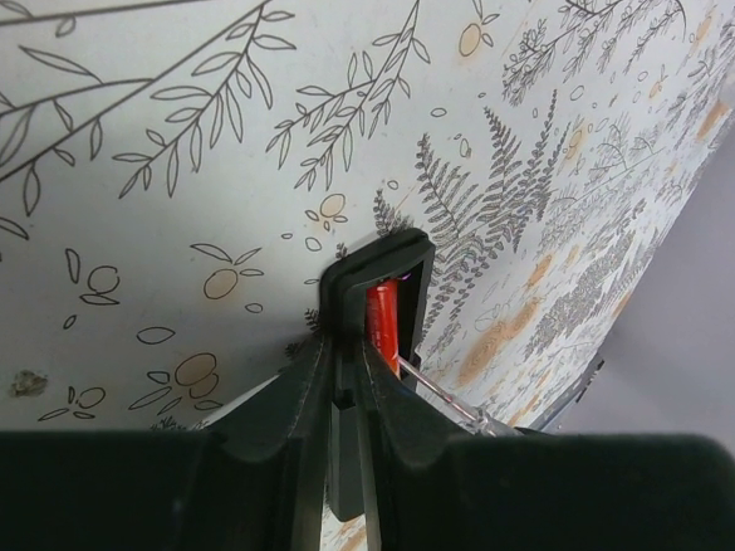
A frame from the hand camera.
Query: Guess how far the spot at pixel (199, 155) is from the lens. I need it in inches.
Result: Roughly 3.5in.
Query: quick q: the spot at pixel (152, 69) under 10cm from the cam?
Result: yep
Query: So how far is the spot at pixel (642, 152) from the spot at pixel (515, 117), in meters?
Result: It comes to 0.177m.
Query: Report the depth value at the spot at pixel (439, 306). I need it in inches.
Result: About 8.0in.
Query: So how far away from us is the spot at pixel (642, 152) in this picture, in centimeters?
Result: Estimated at 30.1cm.
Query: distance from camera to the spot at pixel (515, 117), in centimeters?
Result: The camera is 16.8cm from the spot at pixel (515, 117).
